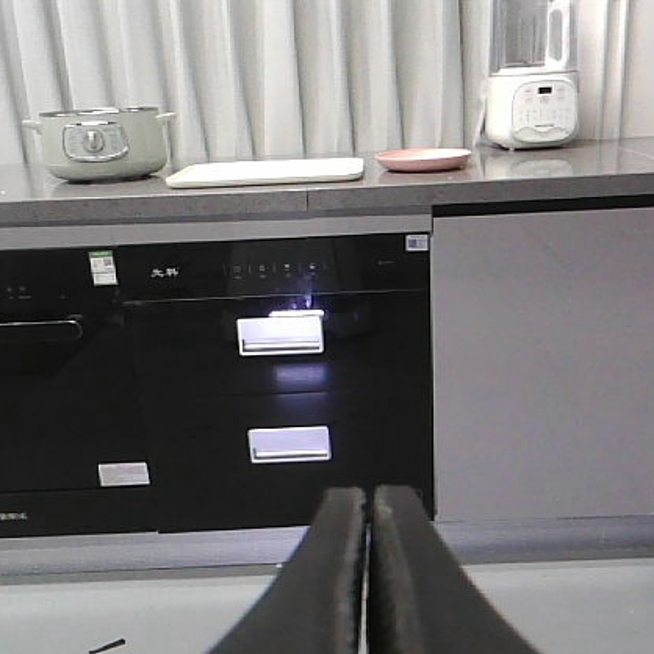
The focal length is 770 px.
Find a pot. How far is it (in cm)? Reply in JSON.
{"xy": [105, 141], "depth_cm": 153.5}
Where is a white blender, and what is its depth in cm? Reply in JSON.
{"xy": [532, 100], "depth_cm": 175.9}
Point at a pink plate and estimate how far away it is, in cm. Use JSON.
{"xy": [438, 163], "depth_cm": 152.0}
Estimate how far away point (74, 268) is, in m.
1.463
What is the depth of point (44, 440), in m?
1.587
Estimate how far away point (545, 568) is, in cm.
167.3
